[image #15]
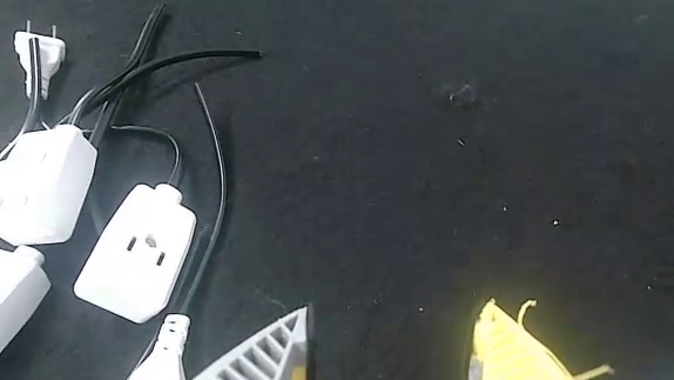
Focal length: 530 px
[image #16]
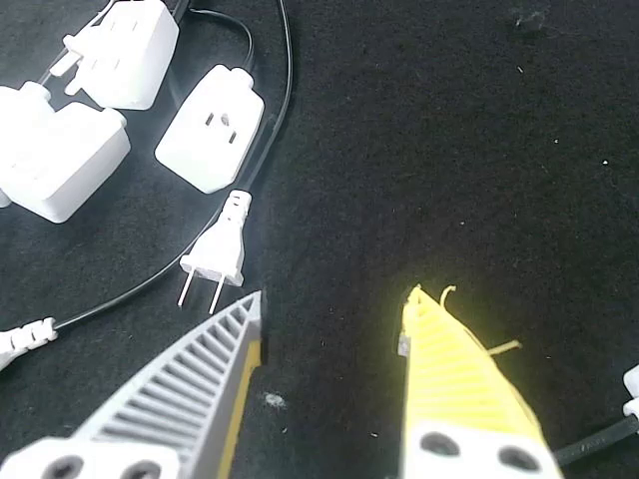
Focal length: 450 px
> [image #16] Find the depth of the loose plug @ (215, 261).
6.8 inches
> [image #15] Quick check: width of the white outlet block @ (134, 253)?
1.3 inches
